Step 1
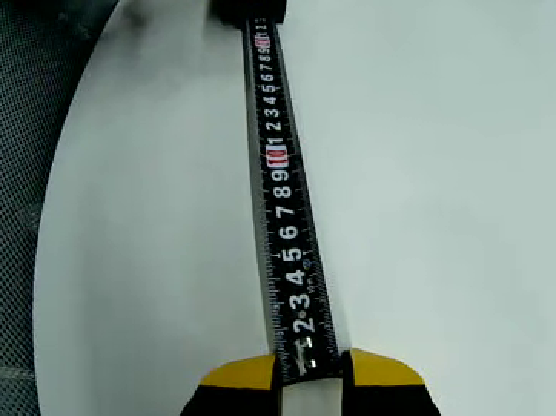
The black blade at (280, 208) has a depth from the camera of 13.6 centimeters.
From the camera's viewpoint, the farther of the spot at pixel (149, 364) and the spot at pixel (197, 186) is the spot at pixel (197, 186).
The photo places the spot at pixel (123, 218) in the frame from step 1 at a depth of 17.0 centimeters.
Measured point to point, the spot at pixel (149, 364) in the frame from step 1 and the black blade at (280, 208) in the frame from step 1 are 10.0 centimeters apart.
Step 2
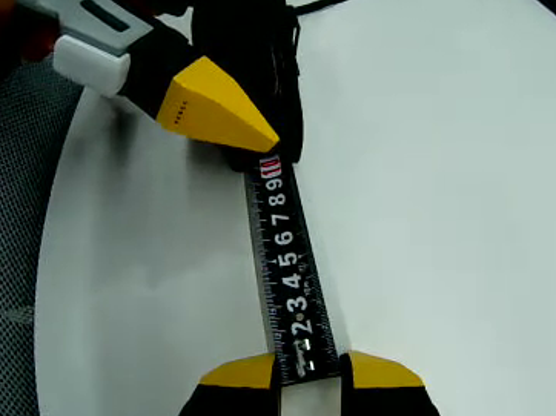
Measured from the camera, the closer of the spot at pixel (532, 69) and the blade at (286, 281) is the blade at (286, 281).
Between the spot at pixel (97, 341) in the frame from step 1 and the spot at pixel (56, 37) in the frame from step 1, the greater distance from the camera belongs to the spot at pixel (56, 37) in the frame from step 1.
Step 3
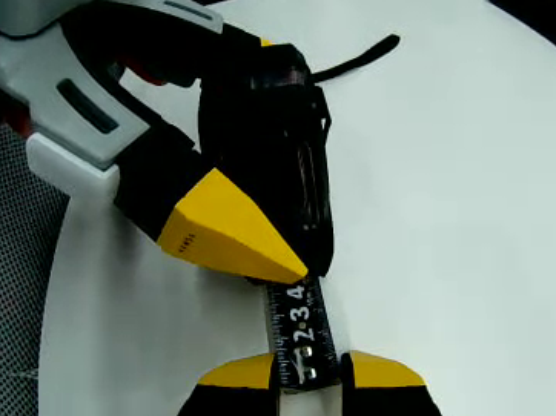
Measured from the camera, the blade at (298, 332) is 11.1 centimeters away.
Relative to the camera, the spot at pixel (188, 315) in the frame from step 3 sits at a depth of 15.3 centimeters.
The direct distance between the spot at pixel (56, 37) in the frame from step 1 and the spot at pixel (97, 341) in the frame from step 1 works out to 28.3 centimeters.
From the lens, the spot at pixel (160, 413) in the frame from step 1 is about 12.7 centimeters away.
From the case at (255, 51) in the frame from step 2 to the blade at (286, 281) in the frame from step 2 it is 10.1 centimeters.
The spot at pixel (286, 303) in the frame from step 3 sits 11.8 centimeters from the camera.
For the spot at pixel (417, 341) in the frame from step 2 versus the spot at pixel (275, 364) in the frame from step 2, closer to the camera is the spot at pixel (275, 364) in the frame from step 2.
